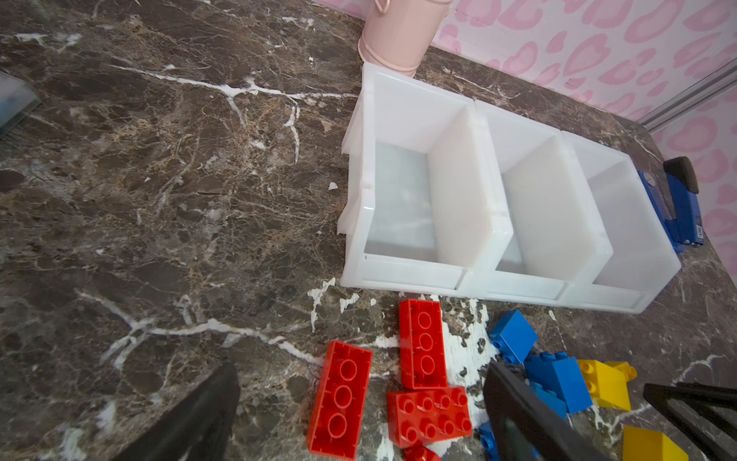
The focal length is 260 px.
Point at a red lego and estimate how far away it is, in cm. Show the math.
Pixel: (421, 343)
Edge pixels: (400, 344), (443, 342)
Apparent size = sqrt((443 - 400)**2 + (344 - 342)**2) = 43 px
Physical size ~ 3.7 cm
Distance from the camera = focal length * physical size / apparent size = 260 * 3.7 / 43 = 22.4 cm
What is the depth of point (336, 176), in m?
0.28
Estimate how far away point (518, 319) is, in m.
0.26
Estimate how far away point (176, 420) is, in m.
0.07
